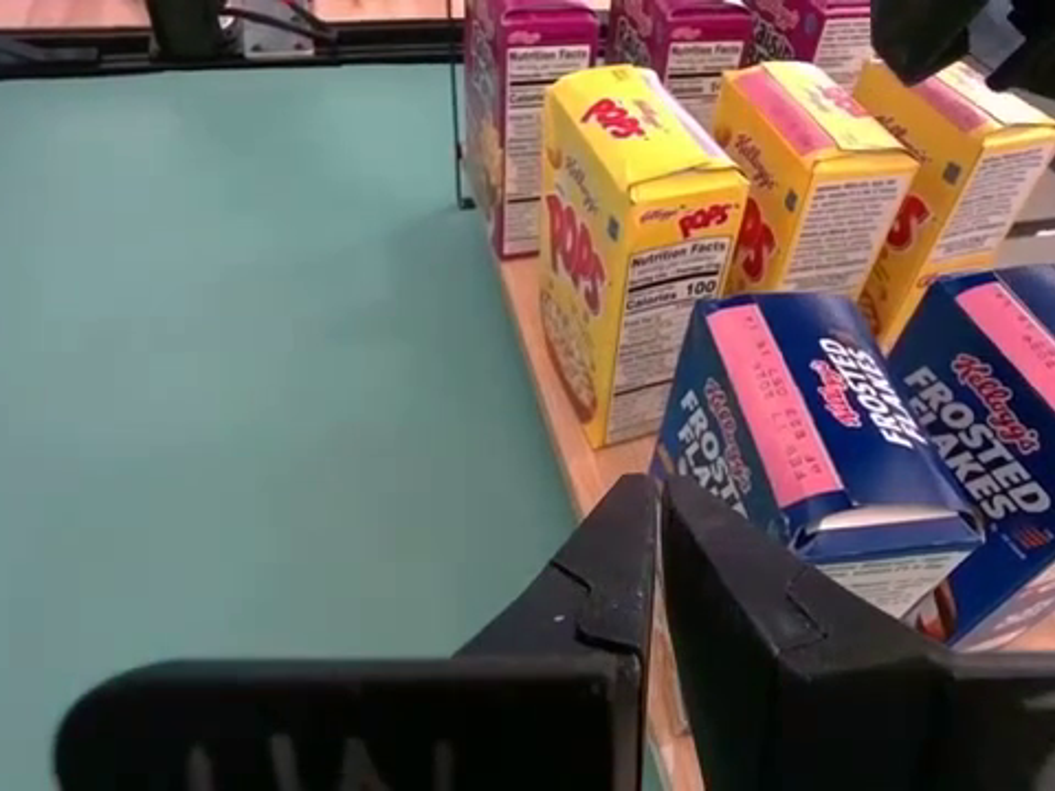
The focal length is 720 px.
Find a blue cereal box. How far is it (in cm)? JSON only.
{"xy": [790, 429], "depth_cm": 14.6}
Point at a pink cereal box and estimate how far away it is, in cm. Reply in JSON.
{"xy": [530, 36], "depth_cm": 28.9}
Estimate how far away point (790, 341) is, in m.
0.162
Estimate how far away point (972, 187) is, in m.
0.265
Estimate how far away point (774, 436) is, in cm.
14.6
